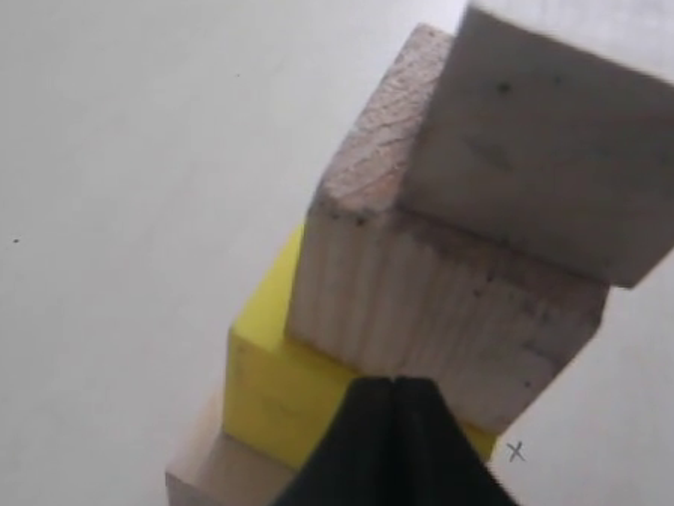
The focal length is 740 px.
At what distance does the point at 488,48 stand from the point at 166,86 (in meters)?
0.315

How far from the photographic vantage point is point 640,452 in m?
0.311

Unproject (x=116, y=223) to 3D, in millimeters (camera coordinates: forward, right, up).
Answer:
(330, -95, 13)

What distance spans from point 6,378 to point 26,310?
0.028 m

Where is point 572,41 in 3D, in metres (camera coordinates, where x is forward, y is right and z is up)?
(0.083, 0.027, 0.024)

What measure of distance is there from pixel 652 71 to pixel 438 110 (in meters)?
0.027

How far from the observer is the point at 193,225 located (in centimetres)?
33.6

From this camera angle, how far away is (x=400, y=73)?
0.434ft

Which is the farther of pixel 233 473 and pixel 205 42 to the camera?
pixel 205 42

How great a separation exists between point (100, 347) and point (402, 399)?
0.216m

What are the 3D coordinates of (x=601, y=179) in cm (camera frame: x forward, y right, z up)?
(9.7, 3.5, 1.0)

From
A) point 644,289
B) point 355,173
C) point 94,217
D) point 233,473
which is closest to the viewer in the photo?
point 355,173

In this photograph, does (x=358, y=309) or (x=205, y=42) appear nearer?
(x=358, y=309)

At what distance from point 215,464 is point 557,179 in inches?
5.34

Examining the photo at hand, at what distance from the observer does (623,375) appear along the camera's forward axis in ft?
1.083

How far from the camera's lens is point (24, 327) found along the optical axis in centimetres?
29.7

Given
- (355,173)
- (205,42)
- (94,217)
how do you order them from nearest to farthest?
(355,173) < (94,217) < (205,42)

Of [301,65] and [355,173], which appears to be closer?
[355,173]

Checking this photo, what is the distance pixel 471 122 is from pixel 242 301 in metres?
0.231

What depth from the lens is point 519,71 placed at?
0.088 meters

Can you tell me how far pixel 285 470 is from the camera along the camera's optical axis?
0.202 m

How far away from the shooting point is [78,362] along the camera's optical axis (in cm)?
29.2

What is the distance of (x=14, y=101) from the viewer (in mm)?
357
